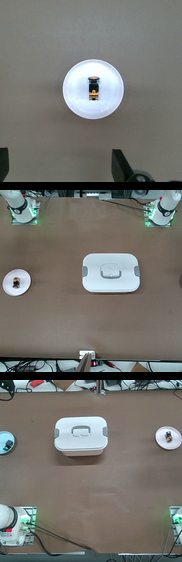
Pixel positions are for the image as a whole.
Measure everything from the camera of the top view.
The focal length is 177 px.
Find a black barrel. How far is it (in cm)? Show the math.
Pixel: (93, 88)
Edges: (93, 76), (93, 100)
Size in pixels = 100 - 76 = 24 px
Physical size ~ 7.1 cm
Depth = focal length * physical size / size in pixels = 177 * 7.1 / 24 = 52.4 cm
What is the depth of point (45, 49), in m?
0.552
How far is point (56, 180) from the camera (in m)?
0.627
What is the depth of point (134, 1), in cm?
50.2
